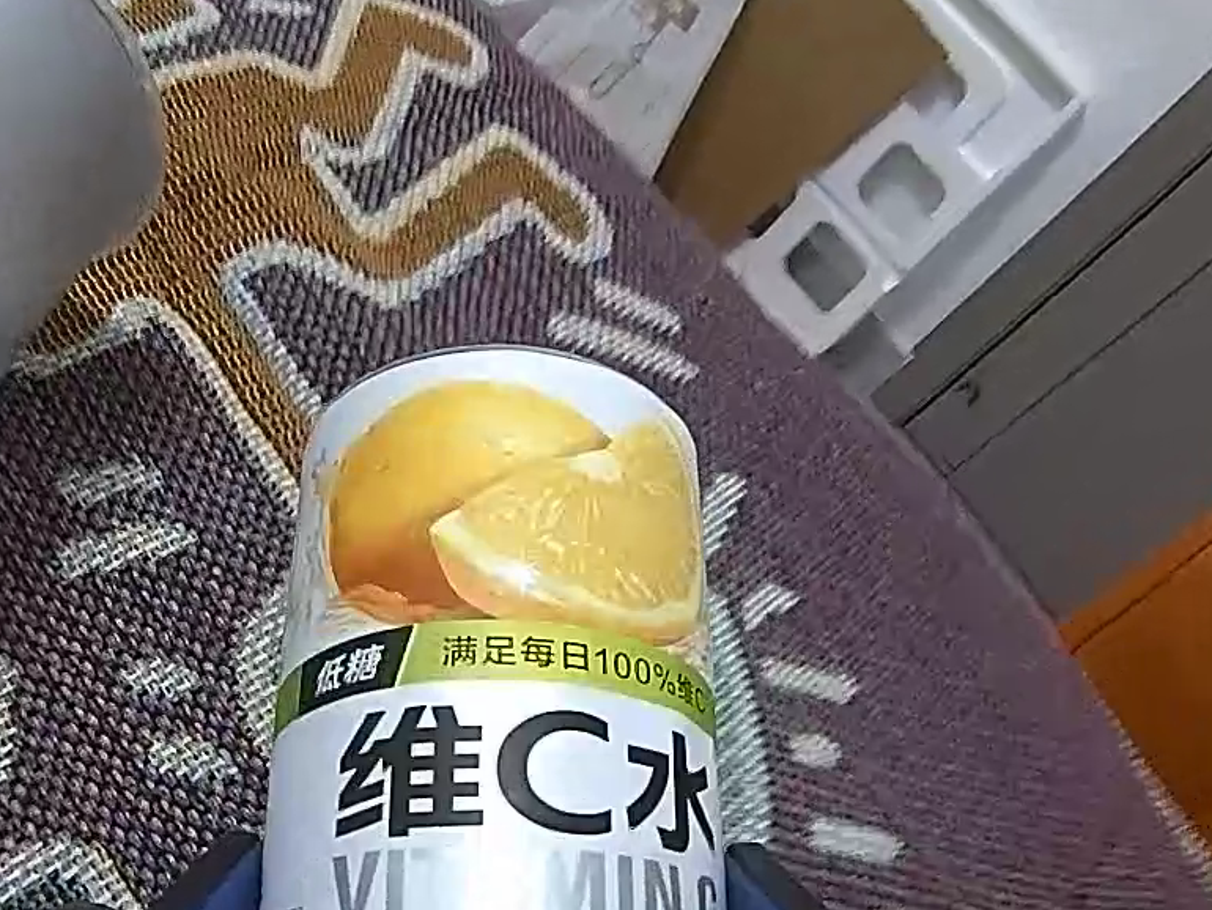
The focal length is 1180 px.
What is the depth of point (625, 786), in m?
0.12
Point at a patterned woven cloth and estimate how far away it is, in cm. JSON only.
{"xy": [32, 717], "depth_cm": 17.5}
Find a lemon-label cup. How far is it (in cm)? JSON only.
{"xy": [495, 850], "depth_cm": 11.1}
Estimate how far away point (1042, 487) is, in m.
1.42
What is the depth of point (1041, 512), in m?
1.44
